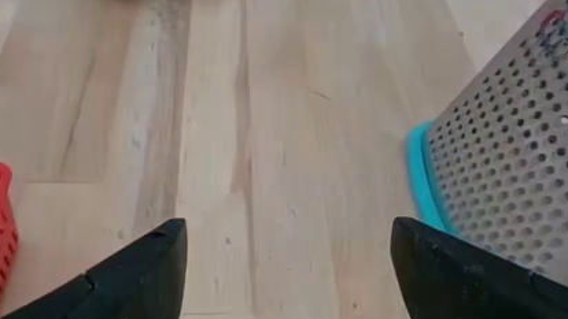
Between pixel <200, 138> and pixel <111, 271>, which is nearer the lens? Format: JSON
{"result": "pixel <111, 271>"}
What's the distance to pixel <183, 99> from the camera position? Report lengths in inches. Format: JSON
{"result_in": 12.3}
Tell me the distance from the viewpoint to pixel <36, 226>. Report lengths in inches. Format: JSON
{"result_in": 9.6}
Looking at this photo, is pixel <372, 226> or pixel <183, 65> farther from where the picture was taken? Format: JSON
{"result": "pixel <183, 65>"}
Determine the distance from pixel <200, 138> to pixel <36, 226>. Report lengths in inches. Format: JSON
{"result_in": 4.5}
